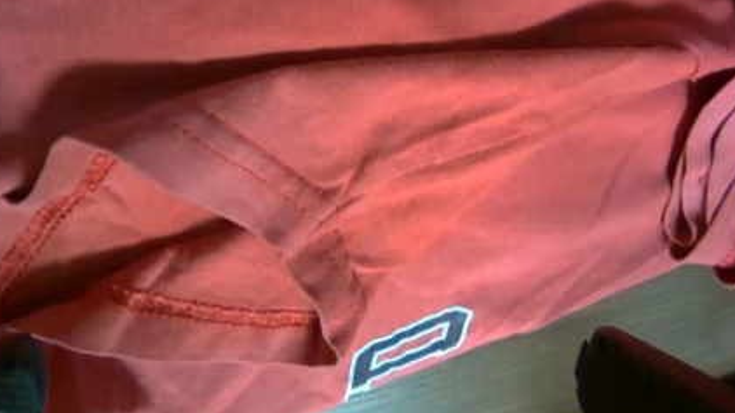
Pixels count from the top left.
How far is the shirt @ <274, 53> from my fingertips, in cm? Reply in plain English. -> The shirt @ <274, 53> lies roughly 6.6 cm from the fingertips.
